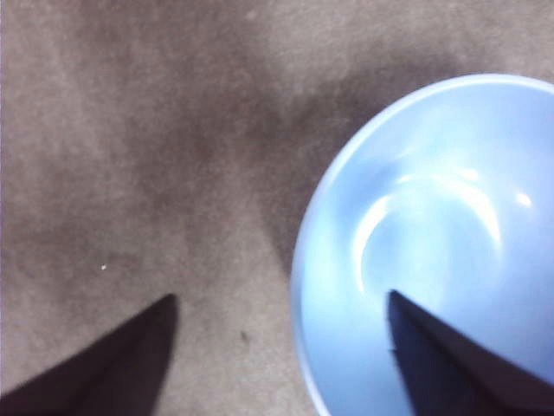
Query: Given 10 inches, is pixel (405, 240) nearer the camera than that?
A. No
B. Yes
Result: B
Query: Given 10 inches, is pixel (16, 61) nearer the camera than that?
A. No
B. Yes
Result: B
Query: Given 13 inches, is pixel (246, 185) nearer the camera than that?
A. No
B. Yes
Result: B
